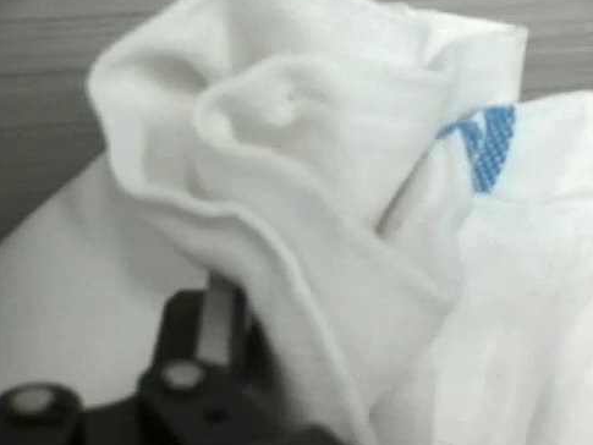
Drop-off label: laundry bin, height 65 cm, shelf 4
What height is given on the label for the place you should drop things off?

The label gives a height of 65 cm.

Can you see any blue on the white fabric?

Yes, there is a patch of blue on the white fabric.

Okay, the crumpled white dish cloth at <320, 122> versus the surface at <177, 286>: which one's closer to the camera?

the crumpled white dish cloth at <320, 122>

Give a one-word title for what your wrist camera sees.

Cloth

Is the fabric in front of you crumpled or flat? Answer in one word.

Crumpled

